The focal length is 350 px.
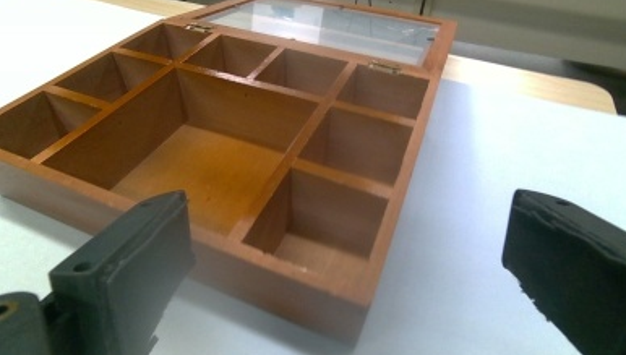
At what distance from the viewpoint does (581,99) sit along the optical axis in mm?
375

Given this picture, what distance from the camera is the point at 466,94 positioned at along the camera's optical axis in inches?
13.41

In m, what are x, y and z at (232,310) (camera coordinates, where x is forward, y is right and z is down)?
(0.189, -0.043, 0.072)

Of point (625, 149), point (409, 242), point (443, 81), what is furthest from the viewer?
point (443, 81)

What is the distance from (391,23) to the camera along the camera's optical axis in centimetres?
40.8

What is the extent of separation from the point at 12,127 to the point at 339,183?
220 millimetres

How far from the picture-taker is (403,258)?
0.212 metres

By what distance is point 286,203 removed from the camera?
0.204 metres

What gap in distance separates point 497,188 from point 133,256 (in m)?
0.251

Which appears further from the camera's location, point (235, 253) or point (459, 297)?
point (459, 297)

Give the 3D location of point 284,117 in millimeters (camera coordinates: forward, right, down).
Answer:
(257, -21, -44)

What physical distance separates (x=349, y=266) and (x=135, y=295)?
0.501 feet

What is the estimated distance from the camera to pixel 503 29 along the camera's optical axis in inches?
51.23

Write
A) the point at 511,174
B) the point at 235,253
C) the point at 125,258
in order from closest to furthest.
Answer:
the point at 125,258 < the point at 235,253 < the point at 511,174

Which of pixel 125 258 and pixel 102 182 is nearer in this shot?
pixel 125 258

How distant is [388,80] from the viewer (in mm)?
276

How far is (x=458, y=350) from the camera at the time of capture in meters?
0.175

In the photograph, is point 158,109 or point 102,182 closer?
point 102,182

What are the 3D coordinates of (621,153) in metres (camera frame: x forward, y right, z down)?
(0.282, 0.251, -0.020)

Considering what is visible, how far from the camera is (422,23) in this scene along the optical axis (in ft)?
1.337

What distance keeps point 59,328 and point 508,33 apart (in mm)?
1570

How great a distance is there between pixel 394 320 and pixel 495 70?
1.164ft

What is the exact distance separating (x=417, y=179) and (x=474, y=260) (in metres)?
0.071
